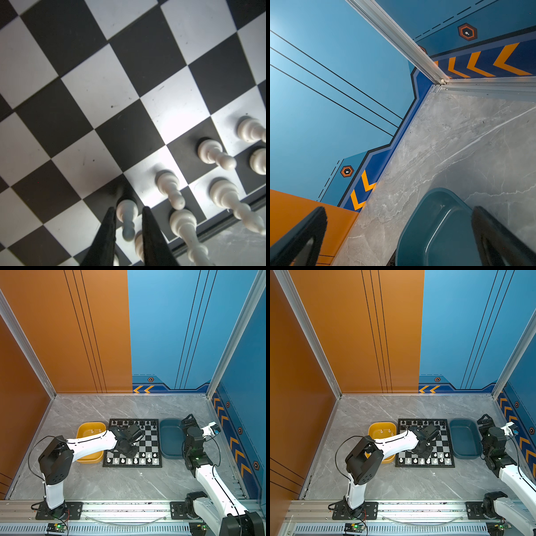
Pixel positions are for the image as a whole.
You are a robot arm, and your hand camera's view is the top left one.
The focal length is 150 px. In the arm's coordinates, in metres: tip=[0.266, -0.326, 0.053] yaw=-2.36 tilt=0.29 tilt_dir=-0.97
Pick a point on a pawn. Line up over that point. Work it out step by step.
Pawn: pixel (126, 213)
Where the gripper would land: (127, 204)
Error right in the image ≈ -0.001 m
Error up in the image ≈ -0.004 m
Image right, in the arm's axes = (cos(yaw), sin(yaw)) = (cos(-2.36), sin(-2.36)) = (-0.710, -0.704)
Image up, in the arm's axes = (-sin(yaw), cos(yaw)) = (0.704, -0.710)
Move = error right × image right + error up × image up = -0.001 × (-0.710, -0.704) + (-0.004) × (0.704, -0.710) = (-0.002, 0.004) m
New position = tip + move = (0.266, -0.326) + (-0.002, 0.004) = (0.264, -0.322) m
Length of the move = √((-0.002)² + 0.004²) = 0.004 m
Lined up to begin with (within 0.02 m)? 0.004 < 0.02, so yes
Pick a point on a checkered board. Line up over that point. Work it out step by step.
Checkered board: pixel (83, 92)
Where the gripper would land: (127, 204)
Error right in the image ≈ -0.028 m
Error up in the image ≈ 0.073 m
Image right, in the arm's axes = (cos(yaw), sin(yaw)) = (cos(-2.36), sin(-2.36)) = (-0.710, -0.704)
Image up, in the arm's axes = (-sin(yaw), cos(yaw)) = (0.704, -0.710)
Move = error right × image right + error up × image up = -0.028 × (-0.710, -0.704) + 0.073 × (0.704, -0.710) = (0.071, -0.032) m
New position = tip + move = (0.266, -0.326) + (0.071, -0.032) = (0.337, -0.358) m
Length of the move = √(0.071² + (-0.032)²) = 0.078 m
Lined up to begin with (within 0.02 m)? 0.078 ≥ 0.02, so no
